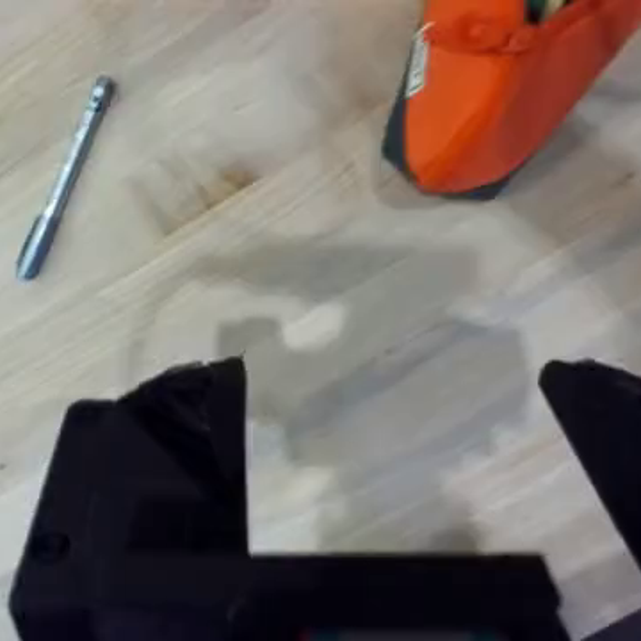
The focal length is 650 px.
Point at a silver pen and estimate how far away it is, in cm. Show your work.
Pixel: (64, 175)
Edges: (23, 278), (106, 78)
Apparent span = sqrt((106 - 23)**2 + (278 - 78)**2) = 217 px
Actual span ~ 14.1 cm
Distance = focal length * actual span / apparent span = 650 * 14.1 / 217 = 42.2 cm
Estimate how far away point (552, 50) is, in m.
0.326
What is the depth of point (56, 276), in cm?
43.4
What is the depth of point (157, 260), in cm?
42.8
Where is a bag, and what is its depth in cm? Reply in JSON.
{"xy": [506, 81], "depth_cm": 32.4}
